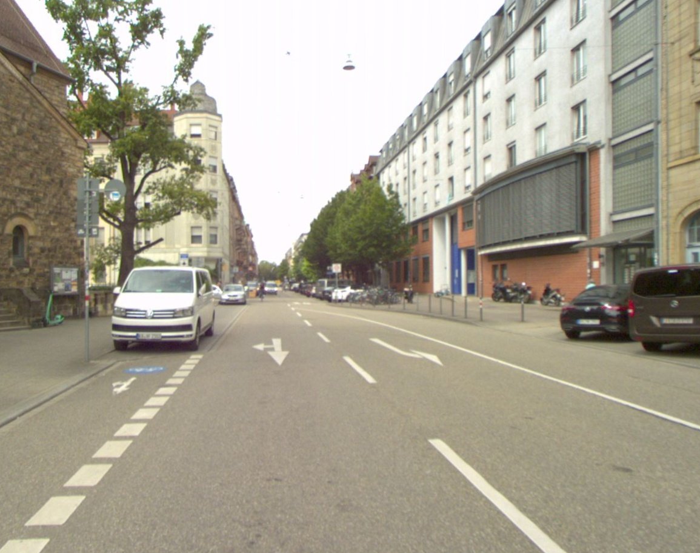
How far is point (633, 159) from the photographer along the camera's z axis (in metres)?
26.1

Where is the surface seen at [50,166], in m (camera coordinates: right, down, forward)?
(-10.90, -3.97, 18.50)

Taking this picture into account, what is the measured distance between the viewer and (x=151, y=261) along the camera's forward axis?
5319 cm

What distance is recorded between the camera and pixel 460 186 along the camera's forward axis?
43.9 meters

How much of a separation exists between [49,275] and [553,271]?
24137 mm

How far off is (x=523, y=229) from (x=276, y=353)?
71.0 feet

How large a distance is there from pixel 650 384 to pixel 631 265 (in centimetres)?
1590

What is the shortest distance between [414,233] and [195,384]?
49982 millimetres

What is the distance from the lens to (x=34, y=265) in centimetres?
1776

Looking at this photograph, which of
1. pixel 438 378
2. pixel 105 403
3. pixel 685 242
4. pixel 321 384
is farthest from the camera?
pixel 685 242

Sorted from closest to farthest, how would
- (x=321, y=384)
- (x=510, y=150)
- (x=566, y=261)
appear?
(x=321, y=384)
(x=566, y=261)
(x=510, y=150)

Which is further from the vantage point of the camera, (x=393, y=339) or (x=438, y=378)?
(x=393, y=339)

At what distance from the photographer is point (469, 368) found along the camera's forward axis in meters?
11.2

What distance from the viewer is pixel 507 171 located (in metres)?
36.0

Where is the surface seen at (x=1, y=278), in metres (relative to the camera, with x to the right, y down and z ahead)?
(-11.37, 0.05, 16.32)

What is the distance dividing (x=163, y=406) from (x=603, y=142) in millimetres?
24308

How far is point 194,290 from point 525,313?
1725 cm

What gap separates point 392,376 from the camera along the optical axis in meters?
9.91

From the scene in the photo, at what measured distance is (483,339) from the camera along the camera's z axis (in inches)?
669

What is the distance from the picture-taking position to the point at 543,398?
850cm

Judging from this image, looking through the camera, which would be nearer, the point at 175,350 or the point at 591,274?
the point at 175,350

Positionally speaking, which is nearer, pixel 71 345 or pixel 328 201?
pixel 71 345

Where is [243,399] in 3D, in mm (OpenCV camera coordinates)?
(-1583, 1762, 7707)
